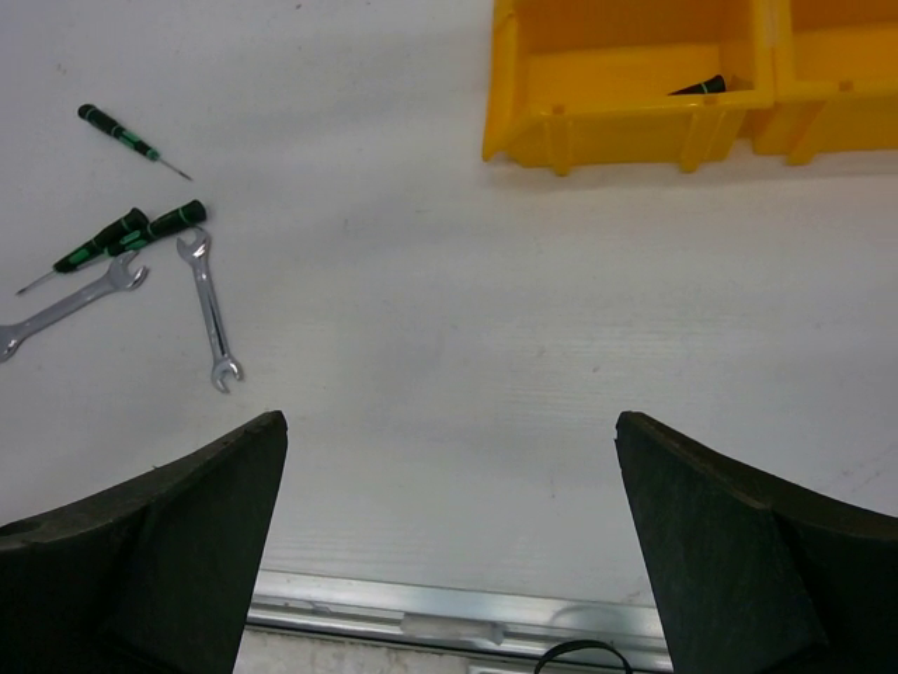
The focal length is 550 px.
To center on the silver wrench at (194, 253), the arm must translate left.
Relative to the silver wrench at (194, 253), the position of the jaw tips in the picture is lower.
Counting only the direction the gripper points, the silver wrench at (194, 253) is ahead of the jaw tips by 11.2 inches.
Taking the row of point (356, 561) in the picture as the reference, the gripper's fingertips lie above it.
